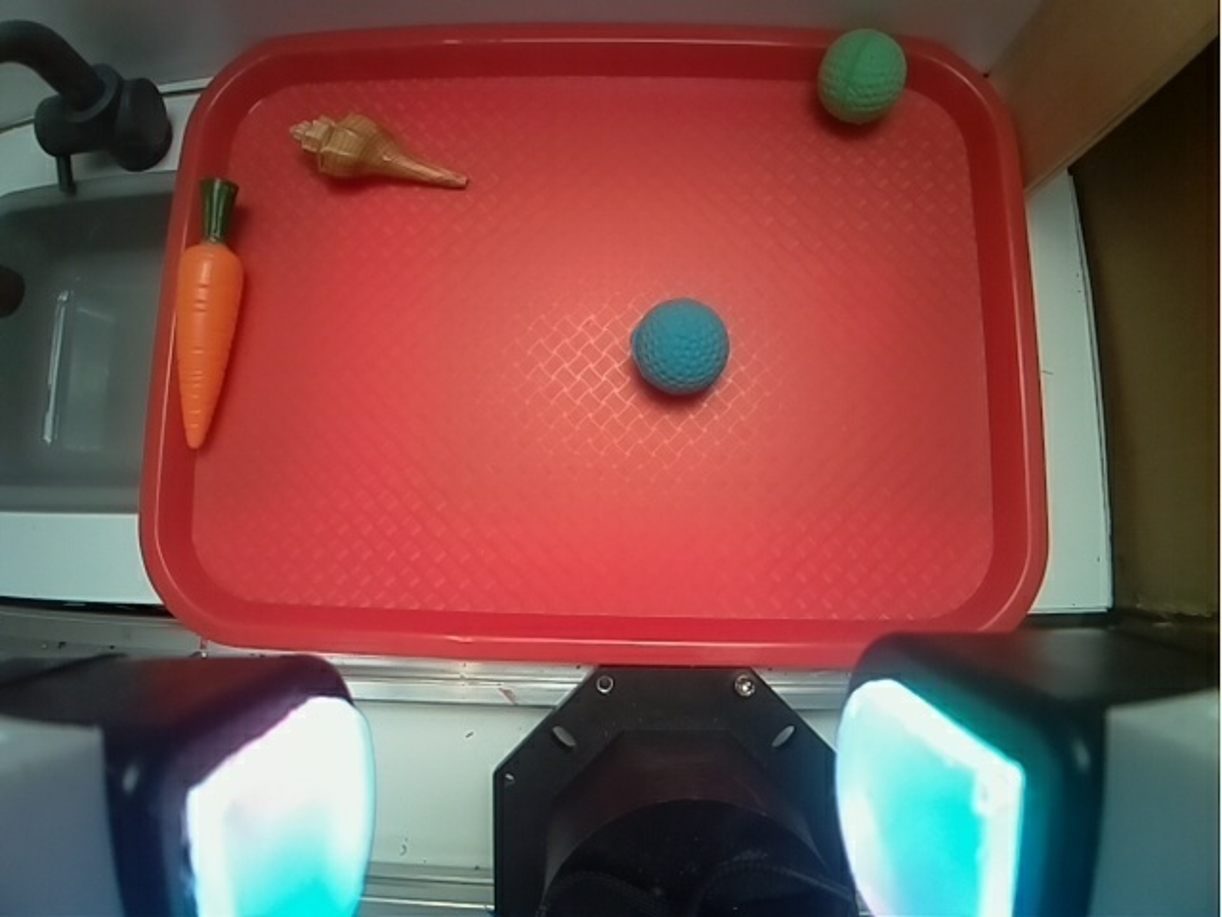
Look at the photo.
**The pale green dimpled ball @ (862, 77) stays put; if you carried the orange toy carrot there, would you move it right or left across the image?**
Right

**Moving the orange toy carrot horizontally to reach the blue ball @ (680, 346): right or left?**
Right

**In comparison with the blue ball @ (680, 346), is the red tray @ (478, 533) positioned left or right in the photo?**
Left

